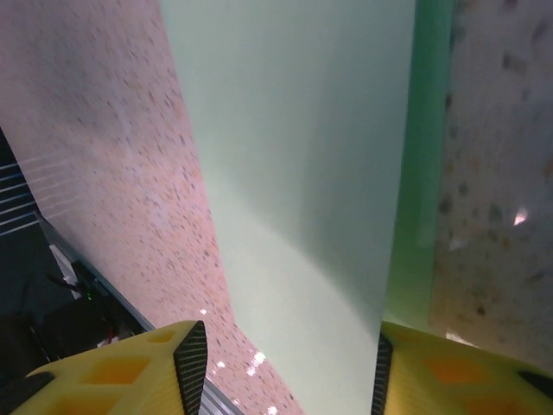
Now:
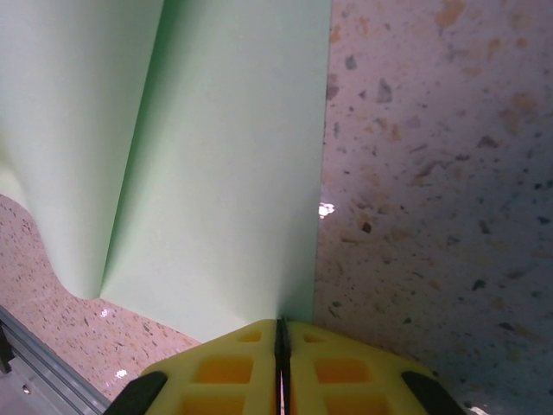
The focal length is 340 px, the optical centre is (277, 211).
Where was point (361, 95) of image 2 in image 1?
[474, 213]
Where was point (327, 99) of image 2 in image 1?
[443, 212]
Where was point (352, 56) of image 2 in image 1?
[464, 184]
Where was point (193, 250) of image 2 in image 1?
[319, 304]
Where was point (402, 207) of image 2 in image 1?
[515, 300]
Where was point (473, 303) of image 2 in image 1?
out of view
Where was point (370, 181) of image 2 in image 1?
[483, 276]
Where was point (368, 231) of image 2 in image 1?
[482, 314]
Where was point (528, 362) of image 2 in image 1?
out of view
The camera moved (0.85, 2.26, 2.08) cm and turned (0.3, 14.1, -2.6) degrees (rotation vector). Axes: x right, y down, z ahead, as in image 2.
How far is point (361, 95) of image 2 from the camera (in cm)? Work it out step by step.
Match in image 1: (474, 213)
Lens distortion: small
Without the rotation = (474, 213) rotated by (-0.3, -14.1, 2.6) degrees = (374, 221)
Parallax in y = 221 − 95 = 126 px
Pixels from centre = 221 − 211 = 10 px
Depth = (focal length × move down − pixels from centre × move ahead) / parallax = (340 × 2.26 − 10 × 2.08) / 126 = (768.4 − 20.8) / 126 = 747.6 / 126 = 5.9 cm
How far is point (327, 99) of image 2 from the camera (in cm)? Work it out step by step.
Match in image 1: (443, 212)
Lens distortion: small
Without the rotation = (443, 212) rotated by (-0.3, -14.1, 2.6) degrees = (349, 219)
Parallax in y = 219 − 99 = 120 px
Pixels from centre = 219 − 211 = 8 px
Depth = (focal length × move down − pixels from centre × move ahead) / parallax = (340 × 2.26 − 8 × 2.08) / 120 = (768.4 − 16.64) / 120 = 751.76 / 120 = 6.3 cm
